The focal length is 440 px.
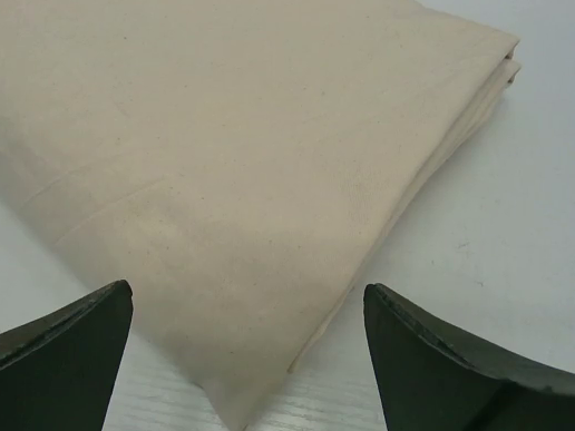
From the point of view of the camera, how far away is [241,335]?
170 millimetres

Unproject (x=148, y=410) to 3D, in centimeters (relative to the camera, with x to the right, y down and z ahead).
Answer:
(-6.4, 9.0, 19.5)

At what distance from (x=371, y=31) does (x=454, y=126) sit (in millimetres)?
70

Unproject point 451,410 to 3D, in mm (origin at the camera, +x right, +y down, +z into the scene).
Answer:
(30, 36, 80)

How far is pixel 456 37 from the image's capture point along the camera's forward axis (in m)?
0.24

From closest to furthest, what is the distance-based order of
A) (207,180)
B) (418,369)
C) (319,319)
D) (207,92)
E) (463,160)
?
(418,369) → (319,319) → (207,180) → (207,92) → (463,160)

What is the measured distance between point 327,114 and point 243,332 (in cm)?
10.8

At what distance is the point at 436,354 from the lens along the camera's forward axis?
0.09 m

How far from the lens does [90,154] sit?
19.5 centimetres

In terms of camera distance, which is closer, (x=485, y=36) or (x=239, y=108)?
(x=239, y=108)

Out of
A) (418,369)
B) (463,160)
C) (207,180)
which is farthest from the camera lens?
(463,160)

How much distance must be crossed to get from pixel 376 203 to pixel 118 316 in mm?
112

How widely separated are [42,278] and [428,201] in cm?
22.2

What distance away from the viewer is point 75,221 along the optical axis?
7.62 inches

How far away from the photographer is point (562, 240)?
0.25 meters

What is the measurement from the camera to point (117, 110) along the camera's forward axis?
0.671 ft

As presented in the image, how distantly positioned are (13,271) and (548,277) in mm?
290

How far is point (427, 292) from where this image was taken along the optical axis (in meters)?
0.23

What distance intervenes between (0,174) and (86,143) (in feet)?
0.19

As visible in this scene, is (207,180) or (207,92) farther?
(207,92)

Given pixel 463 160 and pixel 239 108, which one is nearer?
pixel 239 108

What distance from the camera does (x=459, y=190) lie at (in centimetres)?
26.6

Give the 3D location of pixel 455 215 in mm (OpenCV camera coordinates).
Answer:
(96, 0, 257)
